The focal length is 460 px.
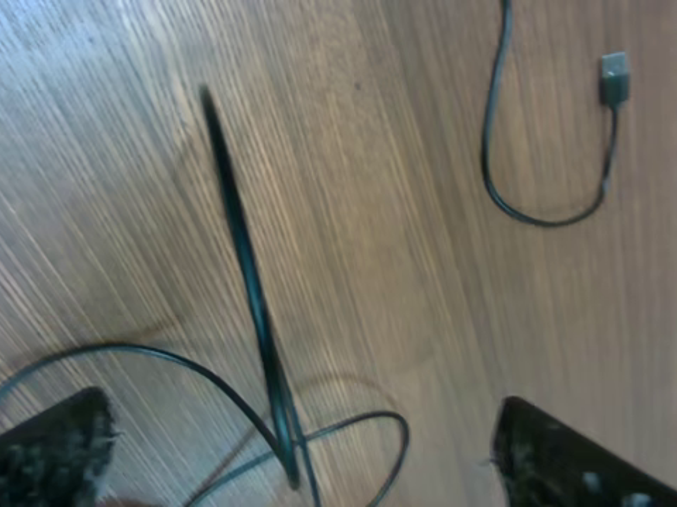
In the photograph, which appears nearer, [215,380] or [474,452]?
[215,380]

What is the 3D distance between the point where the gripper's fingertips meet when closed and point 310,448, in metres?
0.19

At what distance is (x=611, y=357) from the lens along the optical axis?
383 millimetres

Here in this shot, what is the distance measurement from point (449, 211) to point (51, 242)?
203 mm

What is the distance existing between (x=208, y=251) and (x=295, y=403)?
0.340 ft

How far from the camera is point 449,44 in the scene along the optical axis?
240 millimetres

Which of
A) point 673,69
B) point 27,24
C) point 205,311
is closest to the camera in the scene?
point 27,24

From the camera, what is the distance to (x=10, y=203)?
0.17m

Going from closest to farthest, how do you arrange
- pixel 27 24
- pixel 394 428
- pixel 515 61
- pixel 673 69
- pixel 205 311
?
pixel 27 24
pixel 205 311
pixel 515 61
pixel 394 428
pixel 673 69

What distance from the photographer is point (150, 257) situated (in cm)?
20.1

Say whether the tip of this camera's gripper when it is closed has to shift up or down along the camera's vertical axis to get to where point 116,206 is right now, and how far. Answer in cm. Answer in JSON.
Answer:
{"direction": "up", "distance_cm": 5.4}

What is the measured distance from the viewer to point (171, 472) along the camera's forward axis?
233mm

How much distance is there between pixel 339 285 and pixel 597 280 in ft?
0.70

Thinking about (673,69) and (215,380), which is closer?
(215,380)

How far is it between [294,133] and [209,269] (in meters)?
0.08

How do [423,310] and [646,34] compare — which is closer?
[423,310]

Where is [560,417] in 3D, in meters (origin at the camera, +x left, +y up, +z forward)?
(-0.177, -0.131, 0.374)

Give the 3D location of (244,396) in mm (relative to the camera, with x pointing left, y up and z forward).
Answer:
(50, -76, 241)

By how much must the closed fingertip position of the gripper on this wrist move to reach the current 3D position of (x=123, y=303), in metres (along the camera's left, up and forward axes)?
(0.090, 0.011, 0.106)

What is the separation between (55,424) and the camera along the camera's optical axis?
0.238 feet

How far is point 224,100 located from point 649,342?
15.75 inches

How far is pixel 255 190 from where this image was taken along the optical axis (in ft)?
0.70

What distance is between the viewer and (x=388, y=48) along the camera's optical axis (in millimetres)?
226

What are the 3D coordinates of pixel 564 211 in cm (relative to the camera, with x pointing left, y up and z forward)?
(-15.0, 2.8, 31.3)

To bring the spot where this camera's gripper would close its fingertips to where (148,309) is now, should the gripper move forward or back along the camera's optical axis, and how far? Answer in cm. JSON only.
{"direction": "forward", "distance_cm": 11.2}

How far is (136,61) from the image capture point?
7.03 inches

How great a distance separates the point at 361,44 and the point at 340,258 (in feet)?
0.35
